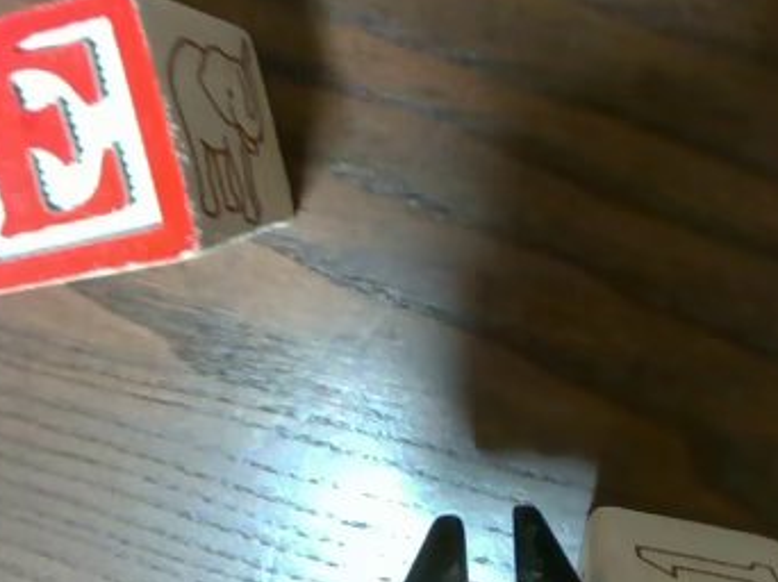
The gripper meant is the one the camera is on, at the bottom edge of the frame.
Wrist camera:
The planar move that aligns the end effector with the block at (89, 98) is 4 cm left and 6 cm up.
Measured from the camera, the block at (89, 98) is 8 cm away.
